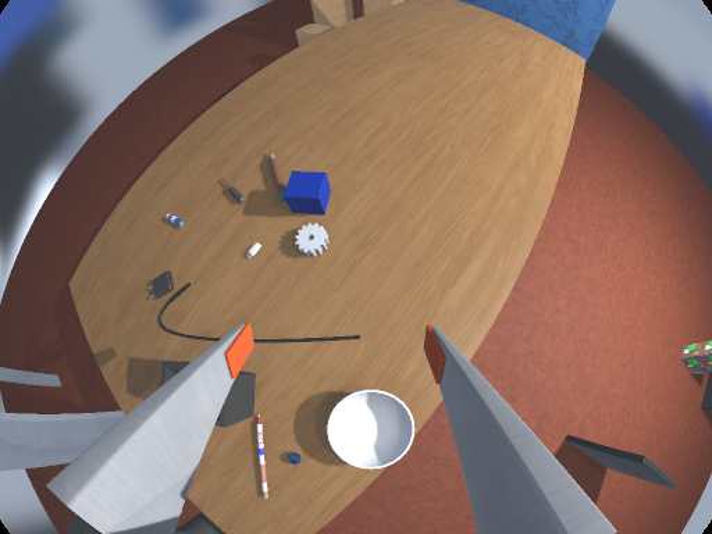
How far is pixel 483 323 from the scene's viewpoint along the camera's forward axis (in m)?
0.354

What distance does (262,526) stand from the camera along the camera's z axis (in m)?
0.268

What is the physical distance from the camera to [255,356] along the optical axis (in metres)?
0.361

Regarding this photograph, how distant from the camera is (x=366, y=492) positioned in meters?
0.966

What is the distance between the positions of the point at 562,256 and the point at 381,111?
1397mm

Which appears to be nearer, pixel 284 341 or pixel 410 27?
pixel 284 341

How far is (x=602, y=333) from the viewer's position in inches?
42.93

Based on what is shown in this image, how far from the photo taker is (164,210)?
464 millimetres

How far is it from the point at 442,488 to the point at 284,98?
1.614 meters

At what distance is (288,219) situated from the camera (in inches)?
16.88

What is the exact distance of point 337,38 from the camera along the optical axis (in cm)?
64.1

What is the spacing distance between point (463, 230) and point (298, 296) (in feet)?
0.894

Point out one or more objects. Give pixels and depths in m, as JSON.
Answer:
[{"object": "plug", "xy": [253, 249], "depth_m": 0.408}, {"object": "gear", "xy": [314, 237], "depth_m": 0.394}, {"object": "bowl", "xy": [370, 429], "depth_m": 0.316}, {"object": "block", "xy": [308, 192], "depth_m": 0.383}, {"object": "screwdriver", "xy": [235, 192], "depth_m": 0.442}, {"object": "pen", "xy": [262, 458], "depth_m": 0.305}]

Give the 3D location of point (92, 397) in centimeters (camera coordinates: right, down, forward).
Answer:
(-192.9, 95.2, 114.8)

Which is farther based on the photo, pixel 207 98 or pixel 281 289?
pixel 207 98

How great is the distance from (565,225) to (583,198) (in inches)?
14.15

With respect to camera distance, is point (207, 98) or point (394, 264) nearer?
point (394, 264)

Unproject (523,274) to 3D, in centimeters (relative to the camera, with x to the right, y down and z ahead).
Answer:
(88.4, 4.0, 124.8)
